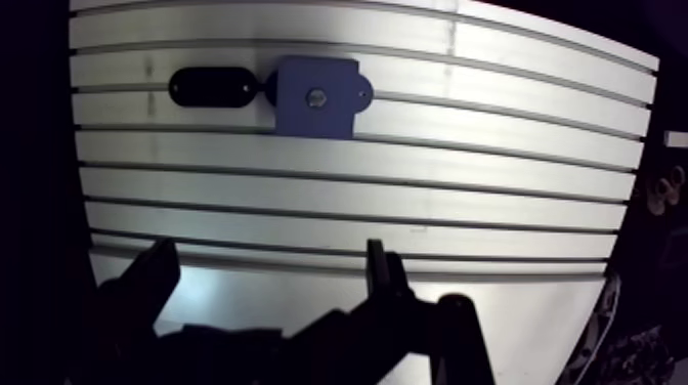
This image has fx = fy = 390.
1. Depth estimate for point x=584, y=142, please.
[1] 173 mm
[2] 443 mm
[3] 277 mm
2
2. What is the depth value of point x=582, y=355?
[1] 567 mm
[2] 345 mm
1
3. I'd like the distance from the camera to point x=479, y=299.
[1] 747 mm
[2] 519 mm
2
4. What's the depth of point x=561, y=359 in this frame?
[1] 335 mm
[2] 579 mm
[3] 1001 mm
2
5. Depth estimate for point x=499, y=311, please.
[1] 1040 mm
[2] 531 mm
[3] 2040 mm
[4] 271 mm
2
